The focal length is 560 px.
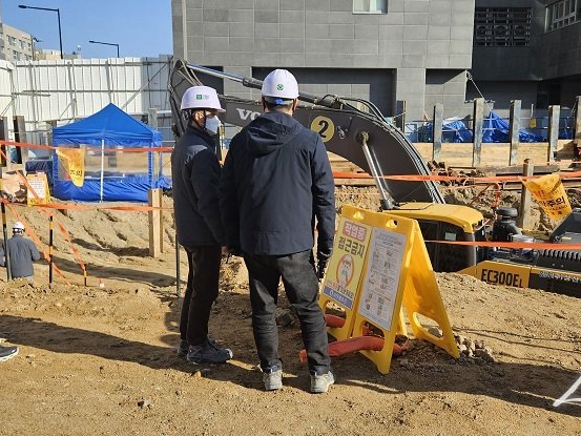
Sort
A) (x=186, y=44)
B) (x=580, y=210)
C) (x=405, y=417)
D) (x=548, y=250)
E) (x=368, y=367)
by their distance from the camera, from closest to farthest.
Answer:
(x=405, y=417), (x=368, y=367), (x=548, y=250), (x=580, y=210), (x=186, y=44)

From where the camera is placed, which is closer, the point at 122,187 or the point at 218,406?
the point at 218,406

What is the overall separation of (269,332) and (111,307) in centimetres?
268

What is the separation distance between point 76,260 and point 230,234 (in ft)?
29.2

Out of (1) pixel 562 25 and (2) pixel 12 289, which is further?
(1) pixel 562 25

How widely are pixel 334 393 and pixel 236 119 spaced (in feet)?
18.0

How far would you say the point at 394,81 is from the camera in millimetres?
24560

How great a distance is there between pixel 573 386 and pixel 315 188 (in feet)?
7.07

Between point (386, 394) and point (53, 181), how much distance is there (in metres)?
15.7

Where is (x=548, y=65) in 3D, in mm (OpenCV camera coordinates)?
(13382, -7885, 28659)

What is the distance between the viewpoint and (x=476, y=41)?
2911cm

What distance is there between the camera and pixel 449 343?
4021mm

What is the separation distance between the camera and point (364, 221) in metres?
4.41

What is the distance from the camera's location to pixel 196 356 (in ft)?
13.2

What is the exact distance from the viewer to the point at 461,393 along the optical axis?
349 cm

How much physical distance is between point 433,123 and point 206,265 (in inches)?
578

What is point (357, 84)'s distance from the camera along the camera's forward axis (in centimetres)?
2484

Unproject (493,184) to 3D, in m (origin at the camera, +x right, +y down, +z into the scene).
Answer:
(5.67, -0.94, 15.52)

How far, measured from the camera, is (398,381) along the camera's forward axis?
12.1 feet

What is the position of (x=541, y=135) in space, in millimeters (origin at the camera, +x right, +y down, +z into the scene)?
(9232, -3050, 20361)

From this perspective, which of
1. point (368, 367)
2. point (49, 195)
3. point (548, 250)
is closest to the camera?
point (368, 367)

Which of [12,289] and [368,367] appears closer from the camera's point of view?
[368,367]

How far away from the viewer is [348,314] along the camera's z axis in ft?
14.2
